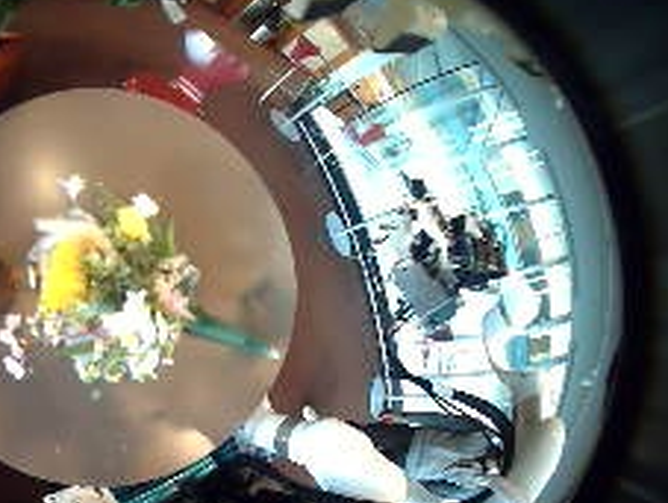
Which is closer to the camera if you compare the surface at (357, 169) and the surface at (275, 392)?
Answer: the surface at (275, 392)
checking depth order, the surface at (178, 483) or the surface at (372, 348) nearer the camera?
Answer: the surface at (178, 483)
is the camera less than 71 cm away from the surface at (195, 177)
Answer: yes
